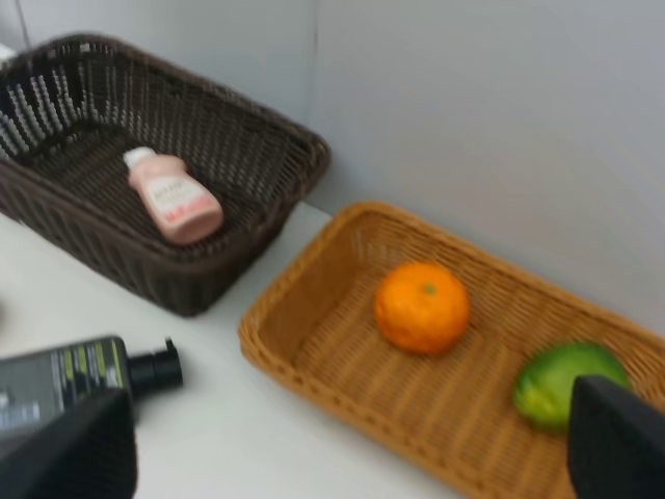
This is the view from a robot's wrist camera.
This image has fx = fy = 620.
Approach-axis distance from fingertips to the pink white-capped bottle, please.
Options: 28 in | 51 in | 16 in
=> 16 in
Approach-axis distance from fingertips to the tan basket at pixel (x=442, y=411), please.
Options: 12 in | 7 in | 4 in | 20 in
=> 12 in
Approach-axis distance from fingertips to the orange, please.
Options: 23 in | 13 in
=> 13 in
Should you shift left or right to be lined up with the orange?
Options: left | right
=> right
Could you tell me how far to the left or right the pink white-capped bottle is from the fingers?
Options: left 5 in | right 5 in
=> left 5 in
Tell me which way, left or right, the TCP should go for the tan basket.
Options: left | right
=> right
